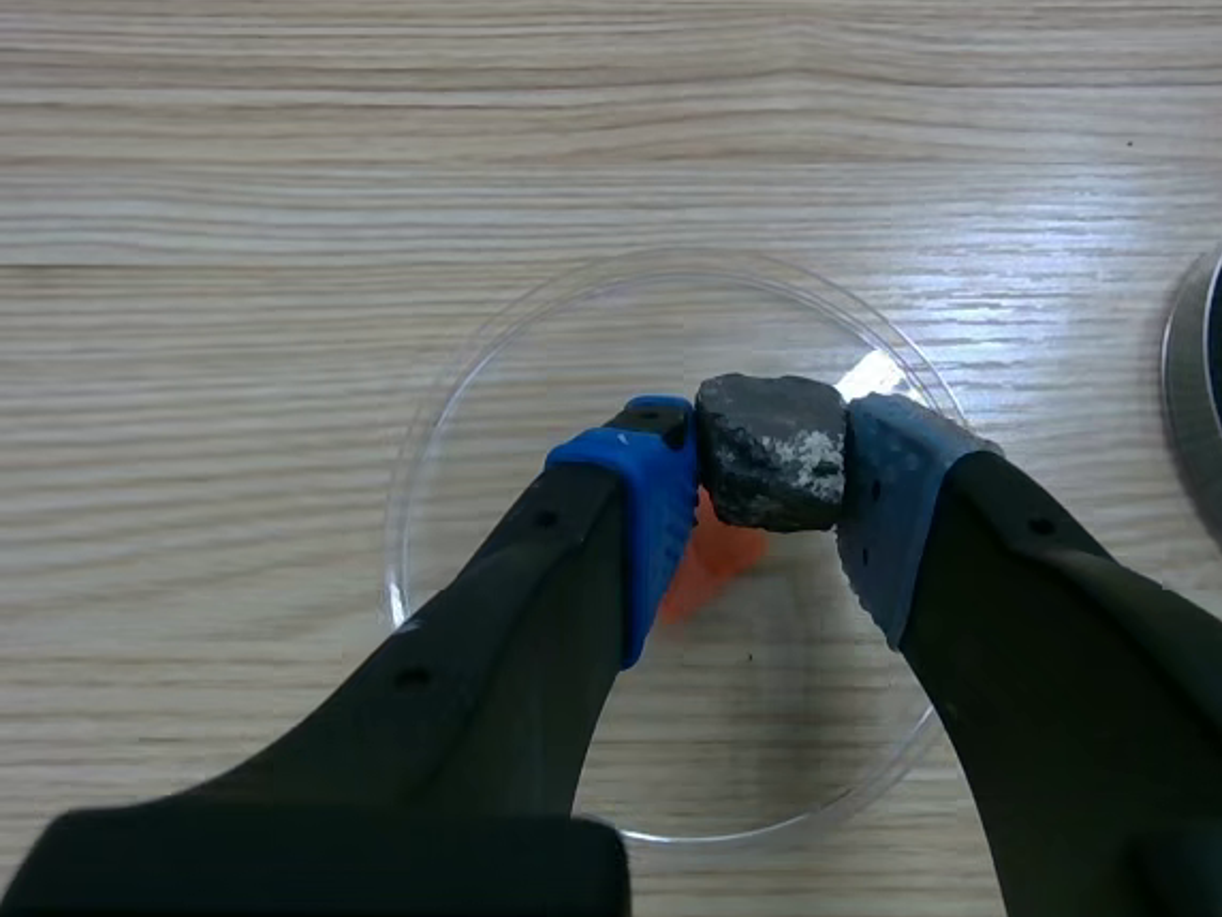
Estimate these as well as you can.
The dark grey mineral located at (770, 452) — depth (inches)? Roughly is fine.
From the lens, the dark grey mineral located at (770, 452) is about 5 in away.
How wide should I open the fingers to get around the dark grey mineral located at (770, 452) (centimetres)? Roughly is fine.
Measured across, the dark grey mineral located at (770, 452) comes to 2 cm.
